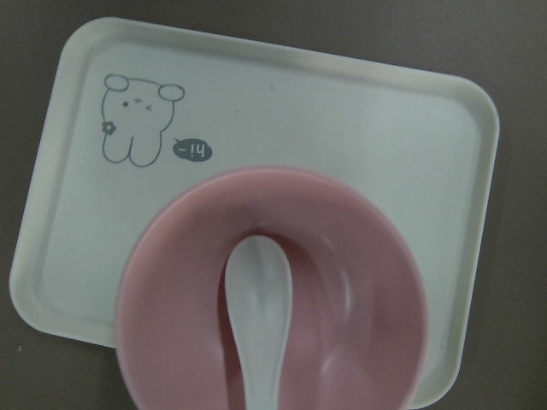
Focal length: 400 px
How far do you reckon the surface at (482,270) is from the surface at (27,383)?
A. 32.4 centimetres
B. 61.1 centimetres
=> A
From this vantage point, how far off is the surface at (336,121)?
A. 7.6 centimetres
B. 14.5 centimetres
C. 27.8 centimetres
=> C
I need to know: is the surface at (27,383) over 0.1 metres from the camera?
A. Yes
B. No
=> A
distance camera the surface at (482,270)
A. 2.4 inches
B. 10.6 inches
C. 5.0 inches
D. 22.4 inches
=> B
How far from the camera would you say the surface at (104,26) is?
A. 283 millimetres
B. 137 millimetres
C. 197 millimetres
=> A
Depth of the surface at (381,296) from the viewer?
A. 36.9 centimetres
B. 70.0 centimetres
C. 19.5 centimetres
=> C
